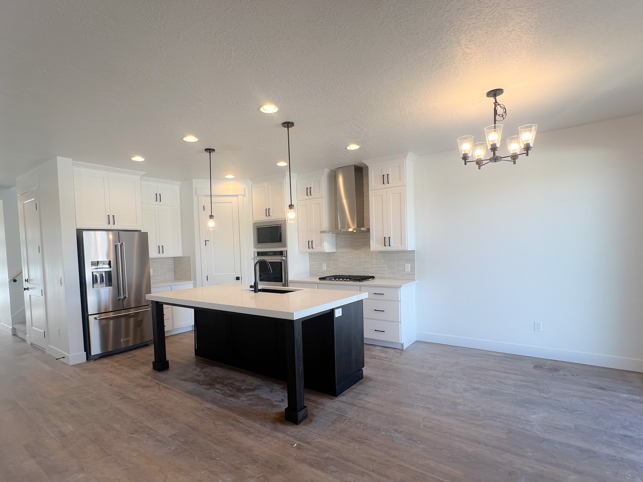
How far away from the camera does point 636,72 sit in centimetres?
275

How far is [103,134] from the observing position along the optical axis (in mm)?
3414

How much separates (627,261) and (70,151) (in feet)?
20.5

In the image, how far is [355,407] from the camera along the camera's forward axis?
2.88 m

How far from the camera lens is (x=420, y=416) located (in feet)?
8.97

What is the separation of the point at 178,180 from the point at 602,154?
18.9 ft

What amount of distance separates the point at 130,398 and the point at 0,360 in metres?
2.75

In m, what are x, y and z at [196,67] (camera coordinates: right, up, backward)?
(-0.84, 1.14, -2.30)

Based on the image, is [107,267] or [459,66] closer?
[459,66]

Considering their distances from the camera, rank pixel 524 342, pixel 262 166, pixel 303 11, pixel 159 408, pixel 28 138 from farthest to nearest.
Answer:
1. pixel 262 166
2. pixel 524 342
3. pixel 28 138
4. pixel 159 408
5. pixel 303 11

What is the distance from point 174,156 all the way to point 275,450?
3.64 meters

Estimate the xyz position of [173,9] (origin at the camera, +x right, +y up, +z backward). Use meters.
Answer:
(-0.75, 1.16, -1.77)

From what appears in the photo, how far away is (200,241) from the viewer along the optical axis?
568 centimetres

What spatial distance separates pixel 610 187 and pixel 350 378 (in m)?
3.39

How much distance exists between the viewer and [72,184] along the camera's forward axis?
428 centimetres

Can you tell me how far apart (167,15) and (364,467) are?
111 inches

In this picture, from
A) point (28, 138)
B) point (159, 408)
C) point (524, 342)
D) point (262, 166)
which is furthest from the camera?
point (262, 166)

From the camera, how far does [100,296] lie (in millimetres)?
4393

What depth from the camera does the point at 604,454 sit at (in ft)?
7.41

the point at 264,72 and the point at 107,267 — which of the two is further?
the point at 107,267

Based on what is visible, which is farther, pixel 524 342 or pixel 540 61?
pixel 524 342

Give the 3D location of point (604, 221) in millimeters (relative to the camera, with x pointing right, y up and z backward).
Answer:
(2995, 191, -3859)

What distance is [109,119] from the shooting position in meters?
3.02
